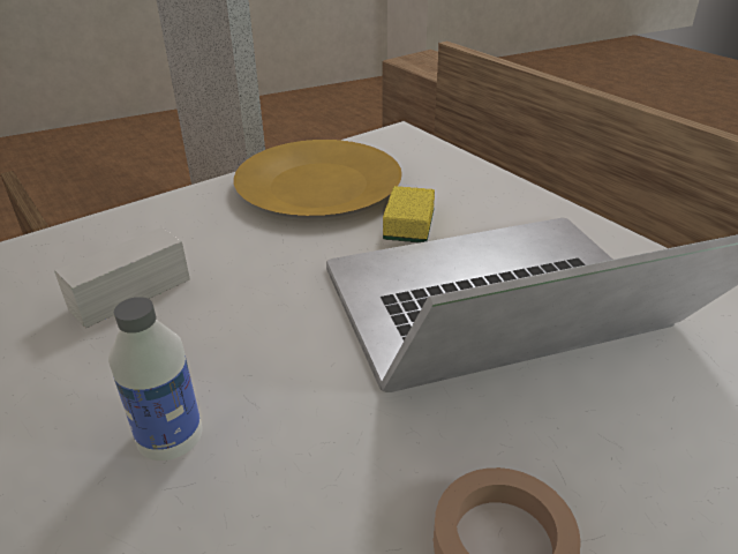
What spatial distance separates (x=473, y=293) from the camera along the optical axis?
1.451 ft

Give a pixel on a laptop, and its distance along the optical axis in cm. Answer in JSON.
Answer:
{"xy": [516, 306], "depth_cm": 48.6}

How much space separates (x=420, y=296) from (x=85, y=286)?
0.37 m

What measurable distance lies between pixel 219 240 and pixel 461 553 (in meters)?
0.55

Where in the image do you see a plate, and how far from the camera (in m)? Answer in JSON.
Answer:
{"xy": [317, 177], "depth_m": 1.013}

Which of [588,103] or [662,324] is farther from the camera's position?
[588,103]

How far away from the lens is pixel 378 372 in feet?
2.10

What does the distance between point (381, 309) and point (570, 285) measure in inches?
11.18

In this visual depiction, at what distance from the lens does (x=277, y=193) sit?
970mm

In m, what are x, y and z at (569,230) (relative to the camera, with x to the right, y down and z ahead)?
(0.270, -0.063, 0.858)

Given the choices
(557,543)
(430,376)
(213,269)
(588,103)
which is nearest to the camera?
(557,543)

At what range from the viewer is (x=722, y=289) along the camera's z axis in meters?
0.62

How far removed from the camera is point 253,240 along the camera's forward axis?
2.846 ft

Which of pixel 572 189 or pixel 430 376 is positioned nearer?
pixel 430 376

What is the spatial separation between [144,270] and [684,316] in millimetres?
608

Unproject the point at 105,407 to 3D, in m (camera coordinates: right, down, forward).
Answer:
(-0.257, 0.128, 0.620)

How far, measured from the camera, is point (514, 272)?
77.7 centimetres

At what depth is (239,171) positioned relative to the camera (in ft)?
3.26

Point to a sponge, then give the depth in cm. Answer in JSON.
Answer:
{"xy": [408, 215], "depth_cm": 84.9}

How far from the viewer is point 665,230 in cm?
93.7

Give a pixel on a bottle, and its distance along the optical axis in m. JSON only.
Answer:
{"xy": [153, 382], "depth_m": 0.516}
